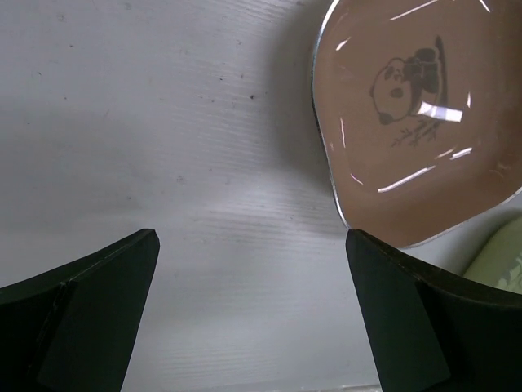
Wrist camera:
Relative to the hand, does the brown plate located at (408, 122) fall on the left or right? right
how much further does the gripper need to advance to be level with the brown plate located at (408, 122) 0.071 metres
